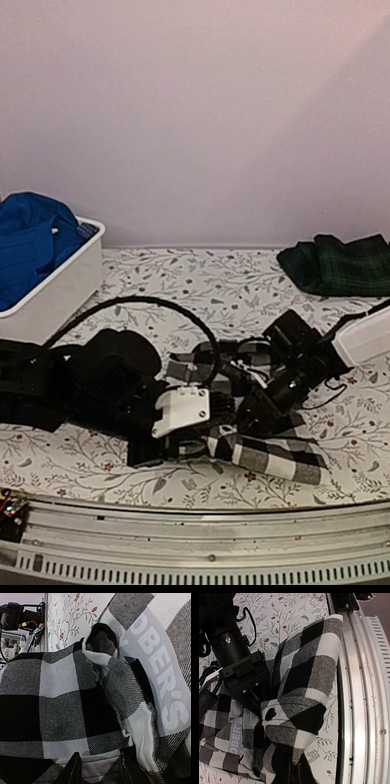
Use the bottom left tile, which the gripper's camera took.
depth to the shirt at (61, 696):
4.6 inches.
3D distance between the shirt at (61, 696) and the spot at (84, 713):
1.0 inches.
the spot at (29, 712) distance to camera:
4.2 inches.
